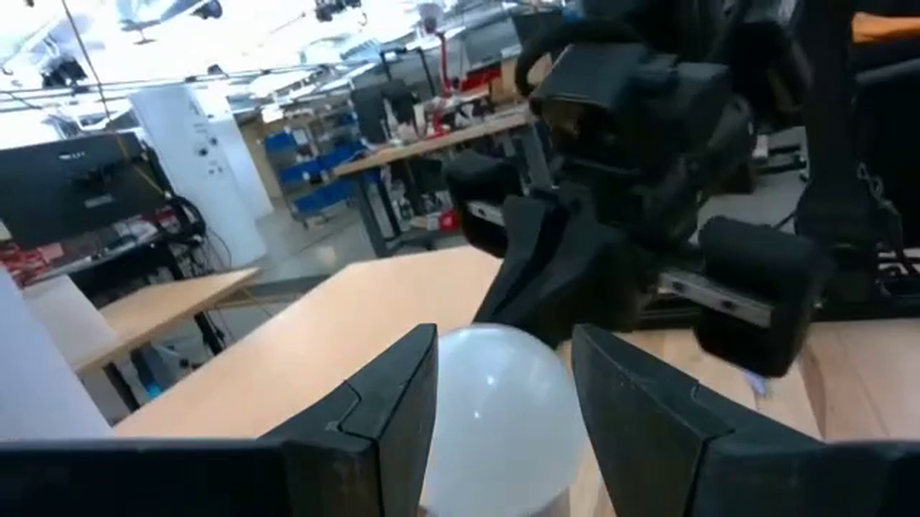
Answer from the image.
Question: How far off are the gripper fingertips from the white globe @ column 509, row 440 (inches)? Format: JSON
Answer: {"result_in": 1.3}

